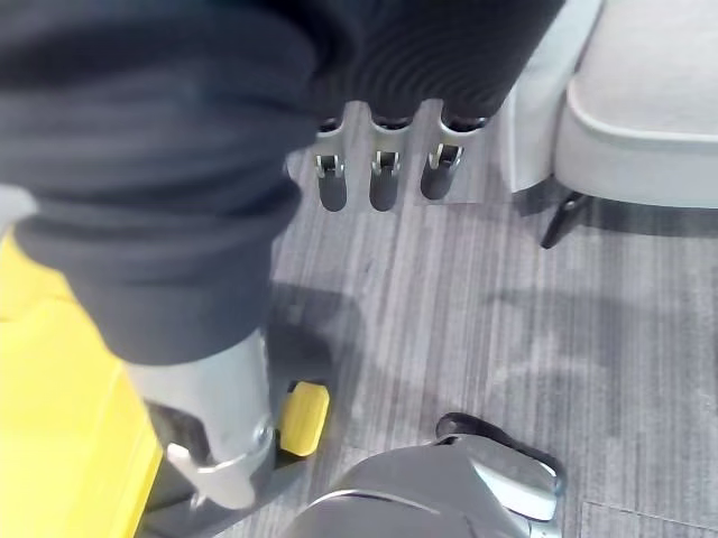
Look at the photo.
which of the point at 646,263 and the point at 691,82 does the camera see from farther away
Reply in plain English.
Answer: Out of the point at 646,263 and the point at 691,82, the one further from the camera is the point at 646,263.
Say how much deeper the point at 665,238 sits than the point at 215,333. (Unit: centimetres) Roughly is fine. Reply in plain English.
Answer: From the camera, the point at 665,238 is more distant than the point at 215,333 by 48cm.
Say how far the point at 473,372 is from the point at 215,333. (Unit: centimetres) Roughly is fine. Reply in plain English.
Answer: The estimated distance from the point at 215,333 to the point at 473,372 is 59cm.
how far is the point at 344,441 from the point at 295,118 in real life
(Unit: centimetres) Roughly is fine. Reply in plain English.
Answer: The real-world distance between the point at 295,118 and the point at 344,441 is approximately 67cm.
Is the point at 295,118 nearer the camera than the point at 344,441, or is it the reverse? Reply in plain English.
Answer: Looking at the point at 295,118 and the point at 344,441, what sits nearer the lens is the point at 295,118.
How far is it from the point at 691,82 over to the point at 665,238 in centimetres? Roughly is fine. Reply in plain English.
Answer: The real-world distance between the point at 691,82 and the point at 665,238 is approximately 41cm.
